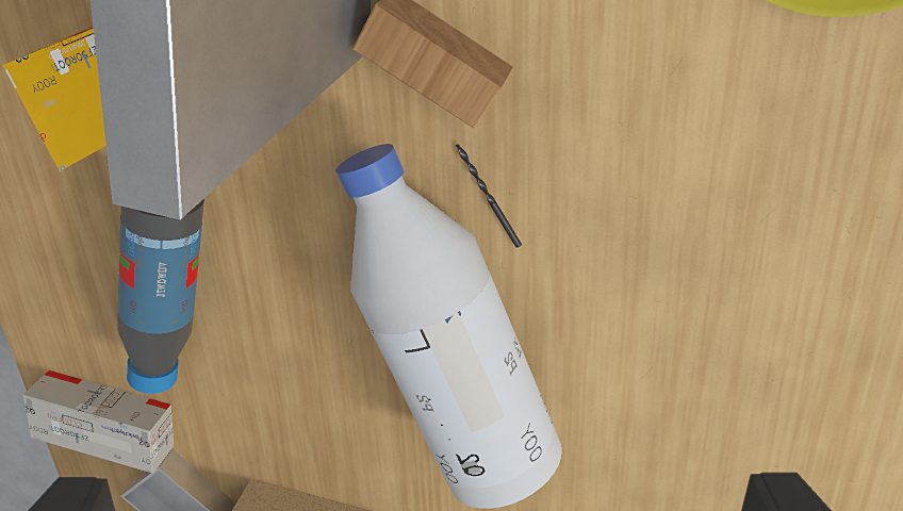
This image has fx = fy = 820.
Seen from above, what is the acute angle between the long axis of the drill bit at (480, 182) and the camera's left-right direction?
Approximately 58 deg.
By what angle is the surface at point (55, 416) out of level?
Approximately 0 deg.
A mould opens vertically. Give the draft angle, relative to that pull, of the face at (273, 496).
Approximately 0 deg.
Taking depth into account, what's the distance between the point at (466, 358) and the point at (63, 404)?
Approximately 12.1 in.
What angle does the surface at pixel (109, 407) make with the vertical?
Approximately 0 deg.
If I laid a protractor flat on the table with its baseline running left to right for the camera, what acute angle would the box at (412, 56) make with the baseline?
Approximately 30 deg.
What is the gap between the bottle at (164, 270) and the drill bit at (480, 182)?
Approximately 5.7 in.
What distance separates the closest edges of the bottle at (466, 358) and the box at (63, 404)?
Approximately 7.7 in.
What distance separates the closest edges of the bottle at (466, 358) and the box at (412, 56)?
Approximately 1.2 in.
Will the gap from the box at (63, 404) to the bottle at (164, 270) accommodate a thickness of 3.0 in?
Nope.
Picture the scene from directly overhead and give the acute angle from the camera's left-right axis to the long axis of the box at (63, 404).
Approximately 8 deg.
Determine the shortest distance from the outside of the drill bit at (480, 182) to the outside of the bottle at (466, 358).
Approximately 0.6 in.
